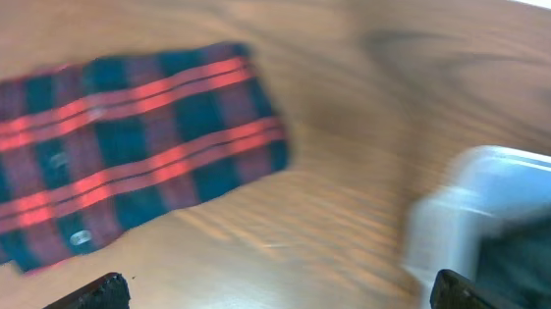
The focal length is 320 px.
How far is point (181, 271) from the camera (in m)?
0.326
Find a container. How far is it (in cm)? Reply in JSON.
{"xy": [508, 182], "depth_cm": 30.3}
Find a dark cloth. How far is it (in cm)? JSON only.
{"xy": [110, 140], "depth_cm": 31.6}
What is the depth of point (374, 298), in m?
0.307
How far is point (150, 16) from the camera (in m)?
0.382
